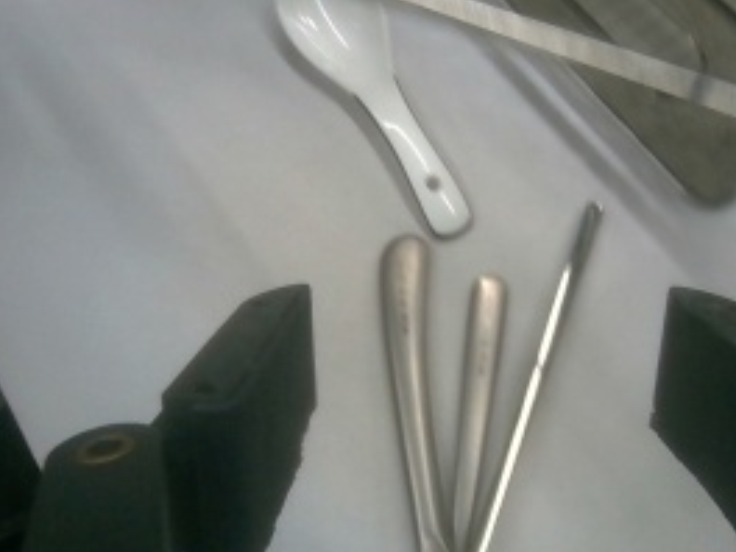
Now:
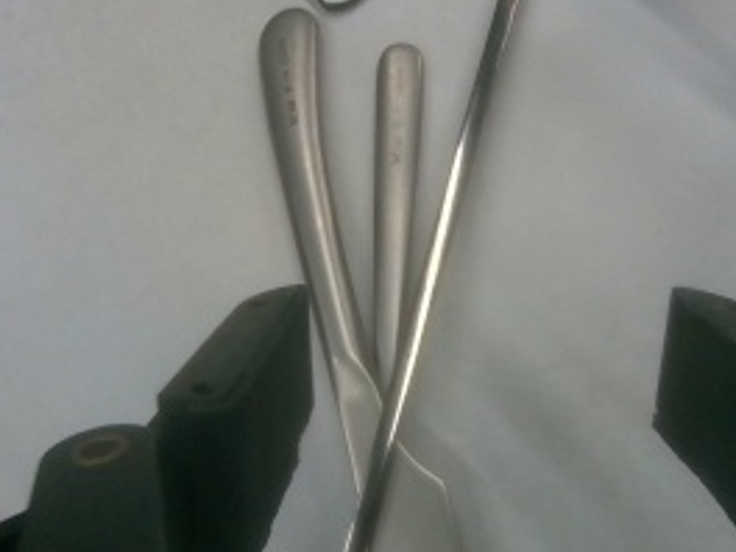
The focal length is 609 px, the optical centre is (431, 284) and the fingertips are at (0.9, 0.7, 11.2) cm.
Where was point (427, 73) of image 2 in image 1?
[510, 302]
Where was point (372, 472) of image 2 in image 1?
out of view
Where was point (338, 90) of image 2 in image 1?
[439, 306]
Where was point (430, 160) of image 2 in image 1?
[506, 373]
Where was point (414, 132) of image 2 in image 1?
[496, 350]
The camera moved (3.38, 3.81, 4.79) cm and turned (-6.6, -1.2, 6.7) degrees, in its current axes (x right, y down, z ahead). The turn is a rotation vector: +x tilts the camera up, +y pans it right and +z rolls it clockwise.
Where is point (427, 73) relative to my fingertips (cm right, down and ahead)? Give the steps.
In image 1: (510, 302)
Lens distortion: small
Corrected for the turn = (510, 302) rotated by (6.6, 1.2, -6.7) degrees = (521, 222)
Disparity in y = 222 - 73 = 149 px
Pixels from centre = 222 - 284 = -62 px
Depth = (focal length * move down - pixels from centre * move ahead) / disparity = (609 * 3.81 - (-62) * 4.79) / 149 = (2320.29 - (-296.98)) / 149 = 2617.27 / 149 = 17.6 cm
Right of the camera = (x - centre x) * depth / focal length = (427 - 431) * 17.6 / 609 = -0.1 cm
Down from the camera = (y - centre y) * depth / focal length = (73 - 284) * 17.6 / 609 = -6.1 cm
Offset = (right, down, depth) - fingertips = (-0.1, -6.1, 17.6) - (0.9, 0.7, 11.2) = (-1.0, -6.8, 6.4) cm
Is that point where the fingertips would close? no
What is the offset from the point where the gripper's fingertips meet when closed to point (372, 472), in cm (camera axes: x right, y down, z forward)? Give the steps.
In image 1: out of view, so can't triangulate
Depth ≈ 15.1 cm
Right of the camera = (x - centre x) * depth / focal length = (372 - 431) * 15.1 / 609 = -1.5 cm
Down from the camera = (y - centre y) * depth / focal length = (472 - 284) * 15.1 / 609 = 4.7 cm
Offset = (right, down, depth) - fingertips = (-1.5, 4.7, 15.1) - (0.9, 0.7, 11.2) = (-2.4, 4.0, 3.9) cm
Is that point where the fingertips would close? no
